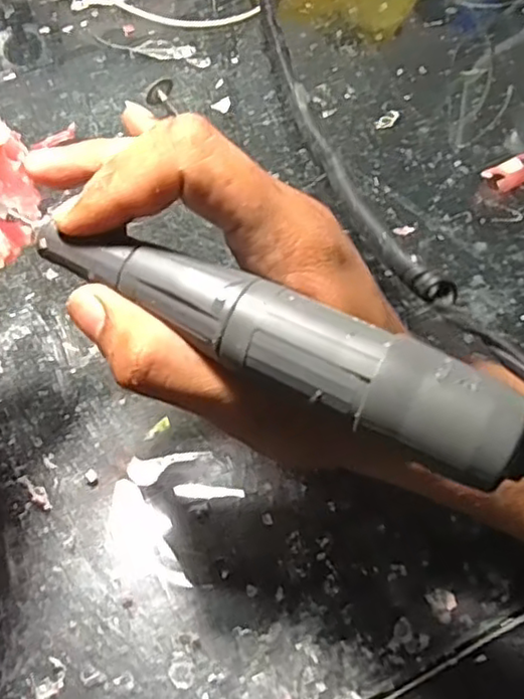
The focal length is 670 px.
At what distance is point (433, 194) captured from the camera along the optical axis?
0.37 m

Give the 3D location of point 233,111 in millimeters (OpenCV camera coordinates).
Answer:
(-18, -151, 409)

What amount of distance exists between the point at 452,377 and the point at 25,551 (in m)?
0.19

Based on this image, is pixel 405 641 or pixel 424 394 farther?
pixel 405 641

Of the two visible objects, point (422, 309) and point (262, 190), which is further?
point (422, 309)

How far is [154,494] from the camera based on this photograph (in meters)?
0.28

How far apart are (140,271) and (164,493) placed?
0.13 meters

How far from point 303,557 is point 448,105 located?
0.29m

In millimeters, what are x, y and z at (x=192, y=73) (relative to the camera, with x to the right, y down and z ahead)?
(-46, -185, 428)

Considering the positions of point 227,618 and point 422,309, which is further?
point 422,309

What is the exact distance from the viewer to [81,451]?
293 mm

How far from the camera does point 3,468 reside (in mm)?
287

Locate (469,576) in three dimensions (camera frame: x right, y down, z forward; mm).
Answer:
(77, 84, 272)

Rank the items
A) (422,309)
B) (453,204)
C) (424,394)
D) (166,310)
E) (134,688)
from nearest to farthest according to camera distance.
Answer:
(424,394)
(166,310)
(134,688)
(422,309)
(453,204)

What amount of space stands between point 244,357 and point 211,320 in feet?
0.04

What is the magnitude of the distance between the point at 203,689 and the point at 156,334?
0.14 metres

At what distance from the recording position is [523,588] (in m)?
0.27

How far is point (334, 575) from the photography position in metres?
0.27

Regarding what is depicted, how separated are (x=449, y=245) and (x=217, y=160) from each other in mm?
211

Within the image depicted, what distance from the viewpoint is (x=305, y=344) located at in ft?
0.56

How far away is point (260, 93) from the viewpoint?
0.42m

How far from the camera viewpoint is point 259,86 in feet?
1.38

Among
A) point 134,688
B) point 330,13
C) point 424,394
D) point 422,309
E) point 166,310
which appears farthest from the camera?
point 330,13
